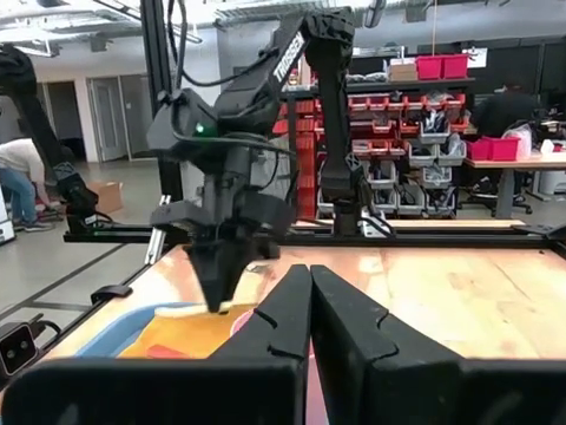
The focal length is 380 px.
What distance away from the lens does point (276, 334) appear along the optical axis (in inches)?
2.55

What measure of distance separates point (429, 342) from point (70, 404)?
52 mm

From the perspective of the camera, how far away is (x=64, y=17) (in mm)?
4722

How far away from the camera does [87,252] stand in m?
3.269

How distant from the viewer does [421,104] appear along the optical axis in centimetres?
238.0

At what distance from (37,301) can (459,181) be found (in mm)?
2861

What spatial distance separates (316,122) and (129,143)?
3.383m

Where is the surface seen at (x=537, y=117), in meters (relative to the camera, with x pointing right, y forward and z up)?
(1.708, 2.615, 0.639)

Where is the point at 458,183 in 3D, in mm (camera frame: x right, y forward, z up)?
(1138, 2523, 188)

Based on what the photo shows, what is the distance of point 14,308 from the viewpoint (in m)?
2.274

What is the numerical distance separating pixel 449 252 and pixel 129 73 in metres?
5.215

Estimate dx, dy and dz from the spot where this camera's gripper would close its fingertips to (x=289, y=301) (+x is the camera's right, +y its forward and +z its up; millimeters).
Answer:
(-5, -31, 1)

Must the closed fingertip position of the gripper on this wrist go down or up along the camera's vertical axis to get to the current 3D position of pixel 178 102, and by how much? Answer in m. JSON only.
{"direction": "up", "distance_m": 0.136}

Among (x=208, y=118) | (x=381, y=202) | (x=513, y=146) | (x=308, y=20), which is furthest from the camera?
(x=381, y=202)

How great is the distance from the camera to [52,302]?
7.789 feet

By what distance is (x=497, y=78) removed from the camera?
431.3 cm

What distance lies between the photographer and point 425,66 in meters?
2.337

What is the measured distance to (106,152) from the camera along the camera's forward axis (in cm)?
512.7

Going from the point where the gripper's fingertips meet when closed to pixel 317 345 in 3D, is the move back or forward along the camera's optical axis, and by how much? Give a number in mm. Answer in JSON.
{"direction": "back", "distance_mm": 21}

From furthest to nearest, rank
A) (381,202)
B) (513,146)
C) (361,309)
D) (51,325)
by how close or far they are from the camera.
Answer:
(381,202) > (513,146) > (51,325) > (361,309)

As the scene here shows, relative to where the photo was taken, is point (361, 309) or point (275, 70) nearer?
point (361, 309)

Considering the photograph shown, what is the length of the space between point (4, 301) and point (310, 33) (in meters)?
2.745

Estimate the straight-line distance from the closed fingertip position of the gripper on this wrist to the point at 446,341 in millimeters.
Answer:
412

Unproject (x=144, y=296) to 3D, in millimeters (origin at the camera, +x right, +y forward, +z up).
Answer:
(-219, 593, -133)

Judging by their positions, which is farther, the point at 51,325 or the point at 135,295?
the point at 135,295

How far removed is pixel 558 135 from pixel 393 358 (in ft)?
11.274

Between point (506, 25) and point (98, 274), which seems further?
point (506, 25)
